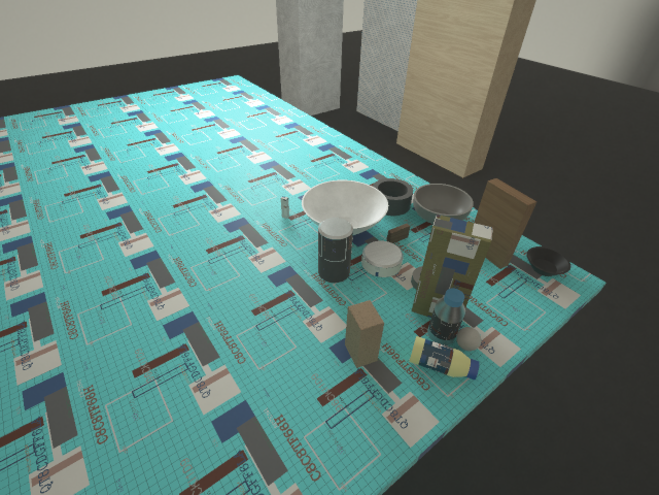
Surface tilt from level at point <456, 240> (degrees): 89
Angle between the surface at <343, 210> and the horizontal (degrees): 42
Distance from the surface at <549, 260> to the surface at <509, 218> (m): 0.168
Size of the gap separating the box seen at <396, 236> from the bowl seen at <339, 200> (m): 0.029
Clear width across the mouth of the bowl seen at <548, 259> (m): 0.078
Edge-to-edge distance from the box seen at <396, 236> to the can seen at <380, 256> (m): 0.029
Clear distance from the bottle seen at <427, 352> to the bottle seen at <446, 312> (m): 0.021
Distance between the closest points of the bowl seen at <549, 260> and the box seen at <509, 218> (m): 0.031
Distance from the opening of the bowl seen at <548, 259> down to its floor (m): 0.020
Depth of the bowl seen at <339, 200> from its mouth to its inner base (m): 0.068
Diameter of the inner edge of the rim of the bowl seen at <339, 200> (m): 0.192
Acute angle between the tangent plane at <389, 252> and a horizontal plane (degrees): 0
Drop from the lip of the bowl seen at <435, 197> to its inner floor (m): 0.053
